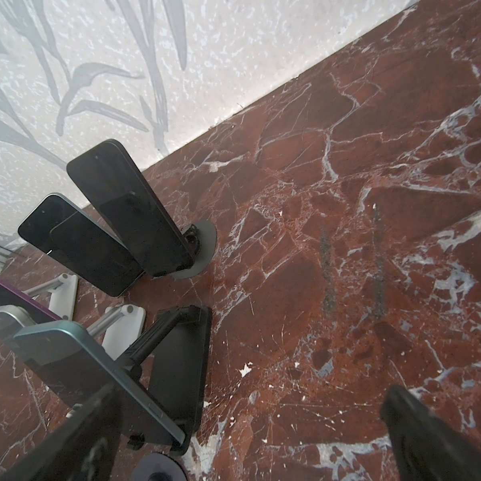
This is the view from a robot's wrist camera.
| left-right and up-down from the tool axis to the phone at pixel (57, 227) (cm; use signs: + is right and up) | [-23.6, -5.0] |
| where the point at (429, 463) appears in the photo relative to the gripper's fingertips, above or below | below |
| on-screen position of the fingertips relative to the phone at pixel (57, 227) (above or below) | below |
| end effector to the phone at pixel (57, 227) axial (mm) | 251 |
